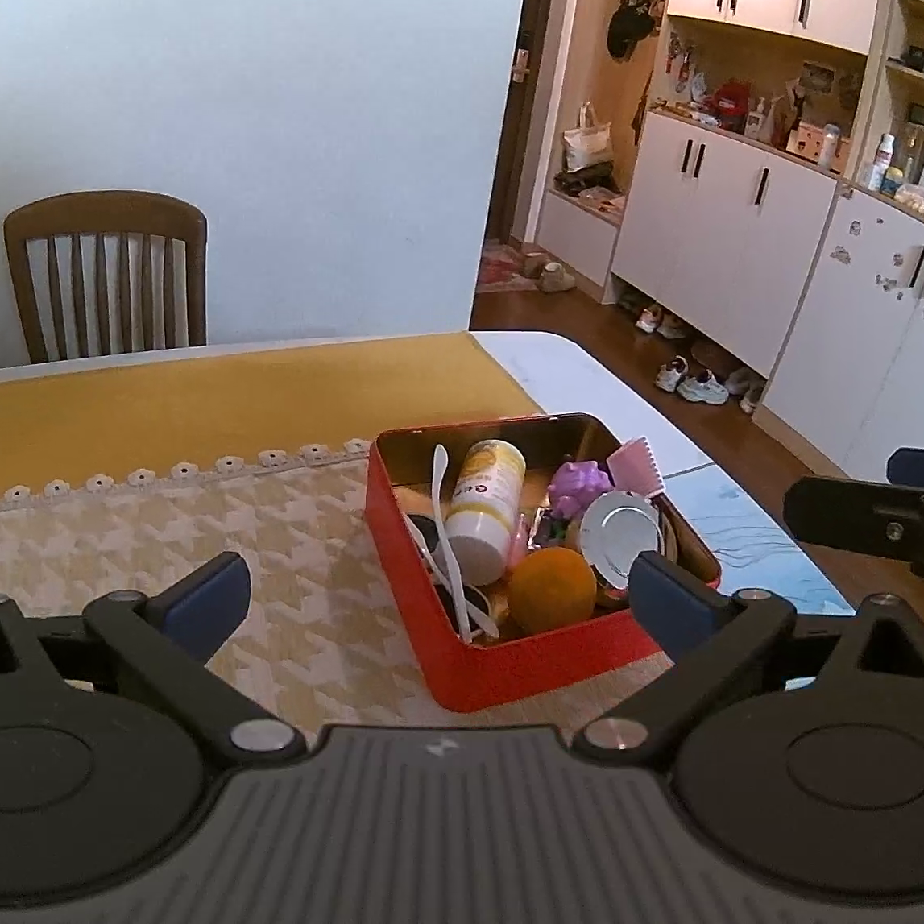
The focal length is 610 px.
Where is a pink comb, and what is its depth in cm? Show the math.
Location: (631, 463)
Endpoints: (625, 444), (643, 496)
Span in the image = √((643 - 625)² + (496 - 444)²) = 55 px
Real span ≈ 3.9 cm
Depth = focal length · real span / span in the image = 610 · 3.9 / 55 = 43.3 cm
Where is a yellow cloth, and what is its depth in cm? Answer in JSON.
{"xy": [144, 416], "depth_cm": 48.0}
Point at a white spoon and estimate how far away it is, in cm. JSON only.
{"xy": [439, 453], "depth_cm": 38.1}
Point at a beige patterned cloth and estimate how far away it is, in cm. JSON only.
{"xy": [323, 649], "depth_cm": 33.2}
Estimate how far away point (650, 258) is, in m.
2.466
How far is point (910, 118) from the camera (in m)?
1.461
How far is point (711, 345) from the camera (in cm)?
233.3
